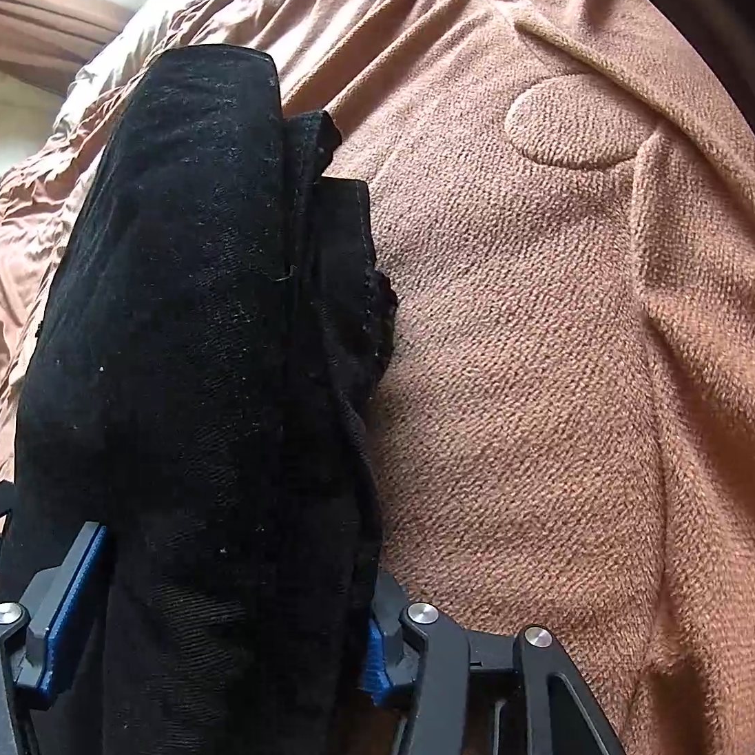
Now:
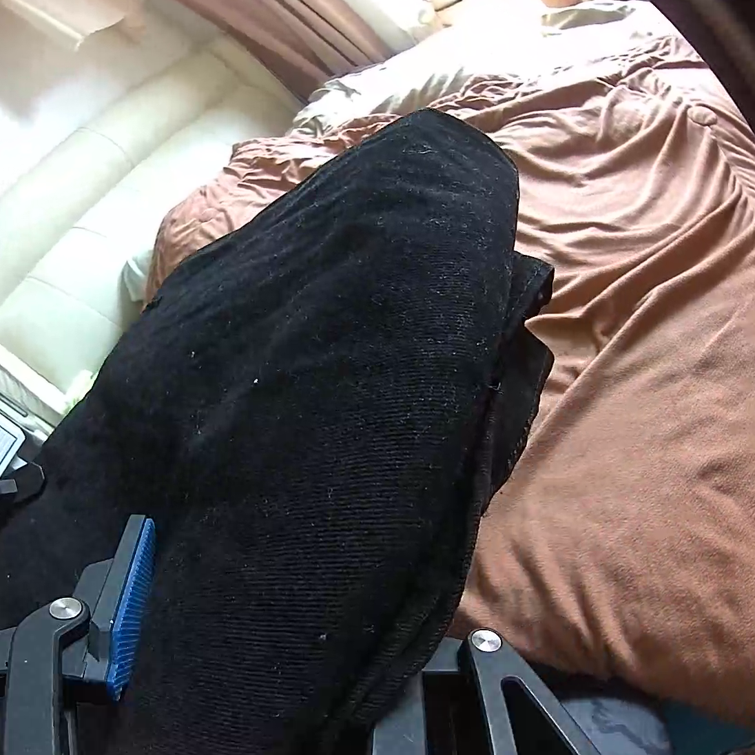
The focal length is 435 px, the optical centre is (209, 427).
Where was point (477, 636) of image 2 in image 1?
on the gripper
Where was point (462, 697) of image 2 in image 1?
on the gripper
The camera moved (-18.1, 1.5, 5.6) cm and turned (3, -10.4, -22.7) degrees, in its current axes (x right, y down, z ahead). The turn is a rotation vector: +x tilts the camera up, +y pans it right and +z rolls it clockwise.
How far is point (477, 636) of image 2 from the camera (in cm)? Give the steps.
Match in image 1: it moves with the camera, so can't triangulate
Estimated depth: about 7.0 cm
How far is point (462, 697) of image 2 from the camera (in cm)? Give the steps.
Match in image 1: it moves with the camera, so can't triangulate
Estimated depth: about 6.2 cm
